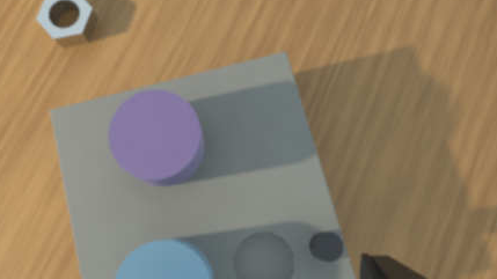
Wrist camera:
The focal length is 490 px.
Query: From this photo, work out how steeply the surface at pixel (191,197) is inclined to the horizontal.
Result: 0 deg.
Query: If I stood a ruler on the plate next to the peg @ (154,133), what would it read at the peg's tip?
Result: 4.2 centimeters.
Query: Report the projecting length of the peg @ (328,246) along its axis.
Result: 1.9 centimeters.
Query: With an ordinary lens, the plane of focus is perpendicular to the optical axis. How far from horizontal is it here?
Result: 11 deg.
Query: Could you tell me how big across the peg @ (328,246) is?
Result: 1.8 centimeters.
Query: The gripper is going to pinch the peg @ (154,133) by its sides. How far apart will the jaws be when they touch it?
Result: 5.3 centimeters.
